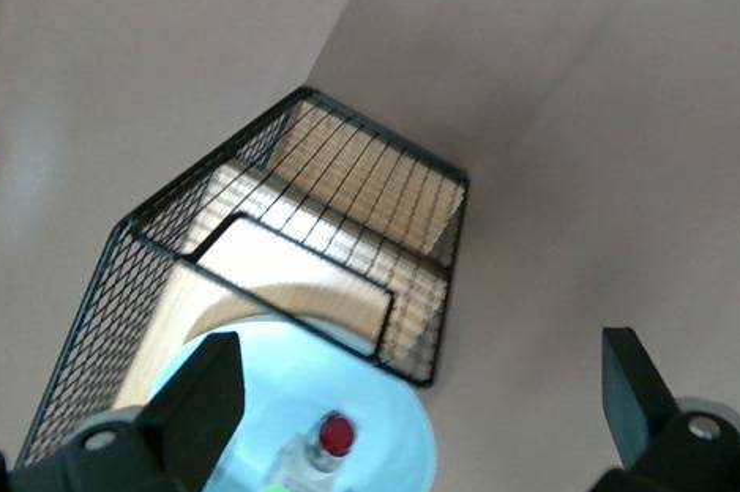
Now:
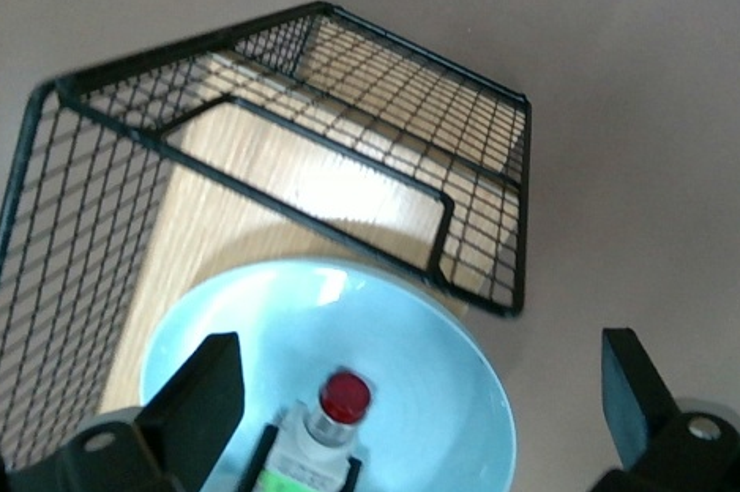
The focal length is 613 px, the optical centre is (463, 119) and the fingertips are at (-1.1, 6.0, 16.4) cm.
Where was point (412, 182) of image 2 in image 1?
[366, 280]
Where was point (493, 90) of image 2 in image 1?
[440, 167]
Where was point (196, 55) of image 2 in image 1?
[213, 171]
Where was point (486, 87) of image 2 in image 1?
[435, 165]
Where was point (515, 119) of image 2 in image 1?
[455, 194]
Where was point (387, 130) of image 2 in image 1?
[353, 227]
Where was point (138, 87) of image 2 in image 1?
[175, 207]
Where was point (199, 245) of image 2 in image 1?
[201, 301]
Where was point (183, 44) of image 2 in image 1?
[204, 161]
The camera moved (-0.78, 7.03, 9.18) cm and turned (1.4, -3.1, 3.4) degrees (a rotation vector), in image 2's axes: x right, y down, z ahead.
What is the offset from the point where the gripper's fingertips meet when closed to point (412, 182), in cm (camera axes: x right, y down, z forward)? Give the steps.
Match in image 1: (366, 280)
Lens distortion: small
Corrected for the turn = (366, 280) rotated by (-1.4, 3.1, -3.4) degrees = (409, 299)
Shift in y = 299 − 182 = 117 px
Pixels from centre = 299 − 119 = 180 px
Depth = (focal length × move down − pixels from centre × move ahead) / shift = (613 × 7.03 − 180 × 9.18) / 117 = (4309.39 − 1652.4) / 117 = 2656.99 / 117 = 22.7 cm
Right of the camera = (x − centre x) × depth / focal length = (412 − 463) × 22.7 / 613 = -1.9 cm
Down from the camera = (y − centre y) × depth / focal length = (182 − 119) × 22.7 / 613 = 2.3 cm
From the fingertips = (right, down, depth) − fingertips = (-1.9, 2.3, 22.7) − (-1.1, 6.0, 16.4) = (-0.8, -3.7, 6.3) cm
Would closing now pinch that exact spot? no
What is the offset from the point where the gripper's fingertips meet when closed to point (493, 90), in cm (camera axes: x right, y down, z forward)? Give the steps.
Match in image 1: (440, 167)
Lens distortion: small
Corrected for the turn = (440, 167) rotated by (-1.4, 3.1, -3.4) degrees = (476, 182)
Shift in y = 182 − 90 = 92 px
Pixels from centre = 182 − 119 = 63 px
Depth = (focal length × move down − pixels from centre × move ahead) / shift = (613 × 7.03 − 63 × 9.18) / 92 = (4309.39 − 578.34) / 92 = 3731.05 / 92 = 40.6 cm
Right of the camera = (x − centre x) × depth / focal length = (493 − 463) × 40.6 / 613 = 2.0 cm
Down from the camera = (y − centre y) × depth / focal length = (90 − 119) × 40.6 / 613 = -1.9 cm
From the fingertips = (right, down, depth) − fingertips = (2.0, -1.9, 40.6) − (-1.1, 6.0, 16.4) = (3.1, -7.9, 24.2) cm
Would closing now pinch that exact spot? no
